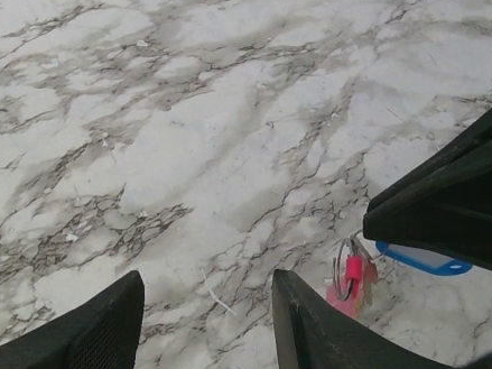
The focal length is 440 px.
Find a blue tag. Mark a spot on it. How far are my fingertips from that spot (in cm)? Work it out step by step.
Where the fingertips would meet: at (208, 280), depth ≈ 14.9 cm
Blue tag: at (435, 264), depth ≈ 19.8 cm
Ahead = object depth − fingertip depth = 19.8 − 14.9 = 4.9 cm
Right of the fingertips ≈ 10.1 cm
Down from the fingertips ≈ -0.1 cm
Straight-line distance = √(ahead² + right² + down²) = √(4.9² + 10.1² + (-0.1)²) = 11.2 cm
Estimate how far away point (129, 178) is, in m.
0.347
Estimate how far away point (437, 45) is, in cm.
42.0
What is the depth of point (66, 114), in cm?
37.5
